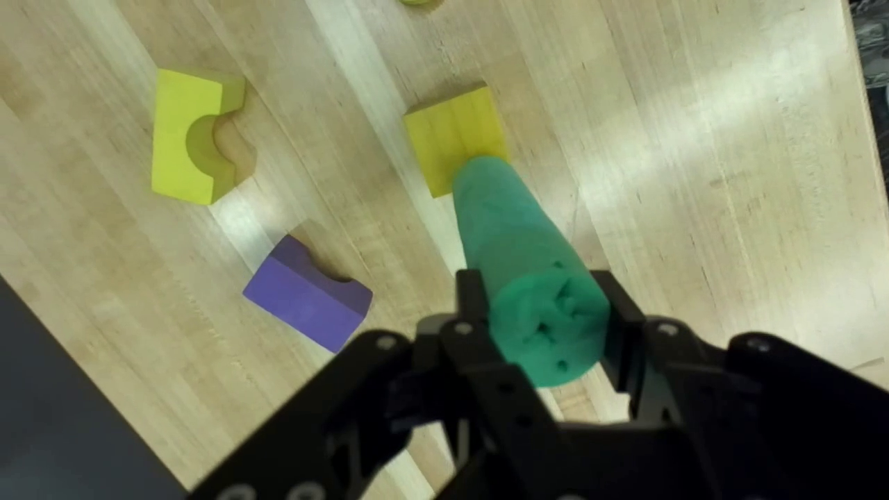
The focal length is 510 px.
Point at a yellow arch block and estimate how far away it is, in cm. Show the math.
Position in the image: (198, 94)
Endpoints: (188, 200), (202, 71)
Span in pixels = √((202 - 188)² + (200 - 71)²) = 130 px
Physical span ≈ 7.8 cm
Distance = focal length × physical span / span in pixels = 510 × 7.8 / 130 = 30.6 cm
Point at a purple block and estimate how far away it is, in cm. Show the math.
Position in the image: (322, 304)
Endpoints: (290, 324), (324, 274)
Span in pixels = √((324 - 290)² + (324 - 274)²) = 60 px
Physical span ≈ 4.0 cm
Distance = focal length × physical span / span in pixels = 510 × 4.0 / 60 = 34.0 cm
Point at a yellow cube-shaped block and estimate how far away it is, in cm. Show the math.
Position in the image: (455, 130)
Endpoints: (417, 157), (500, 127)
Span in pixels = √((500 - 417)² + (157 - 127)²) = 88 px
Physical span ≈ 4.9 cm
Distance = focal length × physical span / span in pixels = 510 × 4.9 / 88 = 28.4 cm
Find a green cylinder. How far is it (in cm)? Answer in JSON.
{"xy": [551, 307], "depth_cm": 14.2}
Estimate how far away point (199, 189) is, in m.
0.313
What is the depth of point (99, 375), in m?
0.415
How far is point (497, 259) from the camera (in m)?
0.156
